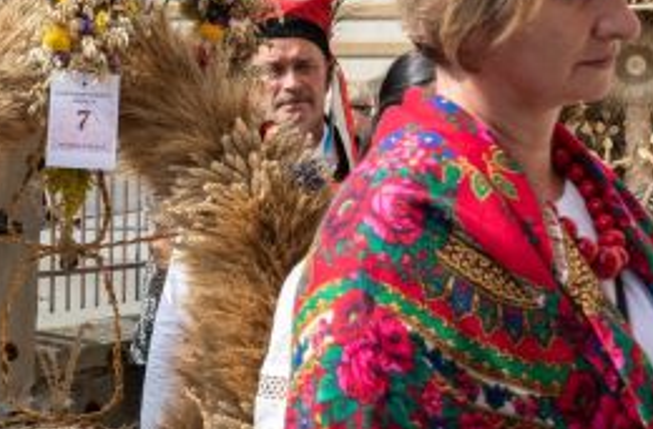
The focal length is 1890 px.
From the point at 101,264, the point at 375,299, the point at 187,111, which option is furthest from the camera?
the point at 101,264

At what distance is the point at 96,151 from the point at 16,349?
126 centimetres

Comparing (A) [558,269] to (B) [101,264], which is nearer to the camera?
(A) [558,269]

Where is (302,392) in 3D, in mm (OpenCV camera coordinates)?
(-28, 209, 2227)

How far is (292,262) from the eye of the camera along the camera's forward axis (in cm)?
395

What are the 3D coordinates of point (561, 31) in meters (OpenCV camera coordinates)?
(0.28, -0.22, 2.28)

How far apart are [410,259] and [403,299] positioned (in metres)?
0.05

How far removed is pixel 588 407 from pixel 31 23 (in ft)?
7.91

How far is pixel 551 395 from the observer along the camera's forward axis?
7.23 feet

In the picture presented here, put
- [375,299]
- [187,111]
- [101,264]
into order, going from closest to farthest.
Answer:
[375,299], [187,111], [101,264]

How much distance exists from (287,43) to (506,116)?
227 cm

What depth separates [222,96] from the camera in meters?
4.19

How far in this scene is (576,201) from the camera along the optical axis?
8.17ft

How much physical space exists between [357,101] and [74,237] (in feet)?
11.3

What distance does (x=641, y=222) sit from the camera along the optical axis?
2515 mm

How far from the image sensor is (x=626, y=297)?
243 cm

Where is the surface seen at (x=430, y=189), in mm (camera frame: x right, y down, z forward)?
(121, -30, 2236)

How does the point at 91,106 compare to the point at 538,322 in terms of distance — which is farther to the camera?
the point at 91,106

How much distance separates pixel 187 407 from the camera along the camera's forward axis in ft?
13.9

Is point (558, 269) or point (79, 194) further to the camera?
point (79, 194)

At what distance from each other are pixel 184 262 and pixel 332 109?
67cm

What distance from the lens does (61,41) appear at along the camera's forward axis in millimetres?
4280

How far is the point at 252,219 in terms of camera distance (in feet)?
12.9
